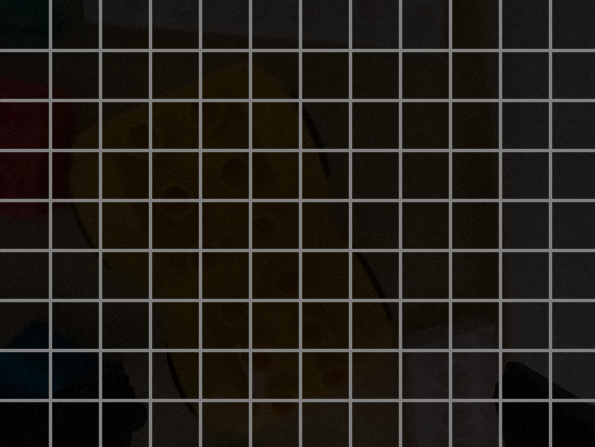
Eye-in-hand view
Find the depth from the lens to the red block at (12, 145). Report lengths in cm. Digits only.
10.3
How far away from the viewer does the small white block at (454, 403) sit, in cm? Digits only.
15.0
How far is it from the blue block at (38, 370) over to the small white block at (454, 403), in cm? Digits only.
13.1
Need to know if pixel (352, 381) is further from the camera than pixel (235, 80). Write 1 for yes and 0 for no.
1
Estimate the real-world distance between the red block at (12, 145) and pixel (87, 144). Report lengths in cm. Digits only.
1.7
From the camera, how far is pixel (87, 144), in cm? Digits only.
10.6
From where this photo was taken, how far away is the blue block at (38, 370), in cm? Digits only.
11.6
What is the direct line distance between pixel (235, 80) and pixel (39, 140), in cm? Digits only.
4.9
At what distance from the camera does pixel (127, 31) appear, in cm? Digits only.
12.1
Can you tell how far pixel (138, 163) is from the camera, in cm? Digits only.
10.7
